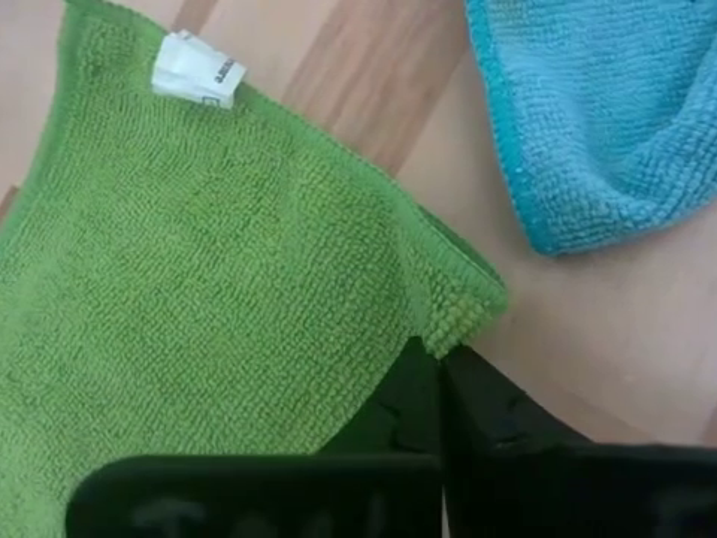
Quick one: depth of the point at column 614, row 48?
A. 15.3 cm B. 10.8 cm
B. 10.8 cm
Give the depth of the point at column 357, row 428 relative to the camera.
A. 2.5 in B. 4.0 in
A. 2.5 in
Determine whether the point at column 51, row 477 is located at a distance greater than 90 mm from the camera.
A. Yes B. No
A. Yes
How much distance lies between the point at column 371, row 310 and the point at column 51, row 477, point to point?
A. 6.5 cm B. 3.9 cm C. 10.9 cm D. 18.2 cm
C. 10.9 cm
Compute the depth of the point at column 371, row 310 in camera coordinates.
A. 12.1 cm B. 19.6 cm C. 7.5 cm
A. 12.1 cm
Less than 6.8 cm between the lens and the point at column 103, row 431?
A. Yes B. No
B. No
